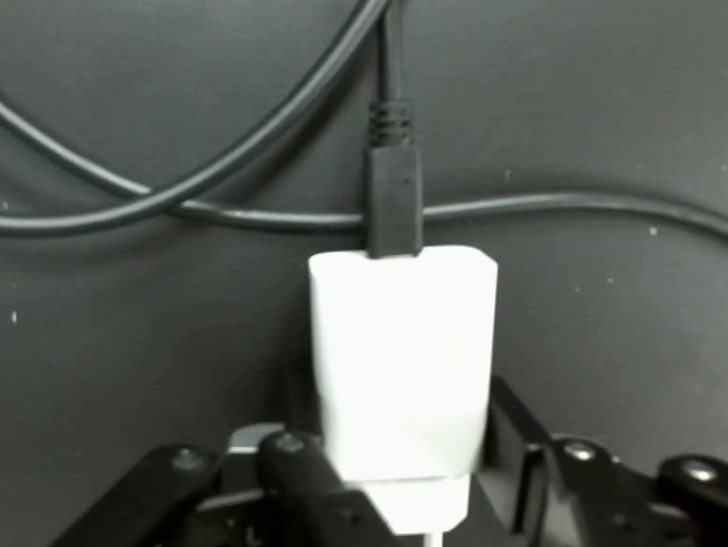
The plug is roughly 3.7 cm across.
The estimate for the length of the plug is 6.5 cm.
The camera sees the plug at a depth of 14.7 cm.
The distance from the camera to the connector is 14.4 cm.
